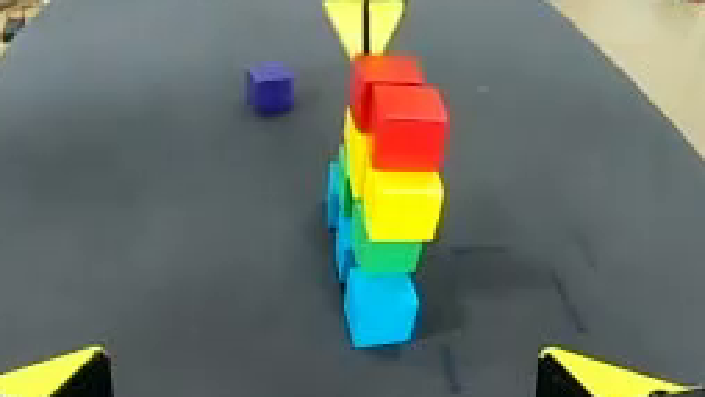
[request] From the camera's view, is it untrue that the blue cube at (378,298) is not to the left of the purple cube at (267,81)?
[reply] no
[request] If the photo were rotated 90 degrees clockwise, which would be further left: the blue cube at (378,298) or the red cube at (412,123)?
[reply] the blue cube
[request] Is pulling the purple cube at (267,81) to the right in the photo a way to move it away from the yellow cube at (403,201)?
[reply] no
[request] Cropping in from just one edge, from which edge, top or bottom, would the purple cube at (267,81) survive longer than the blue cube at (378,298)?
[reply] bottom
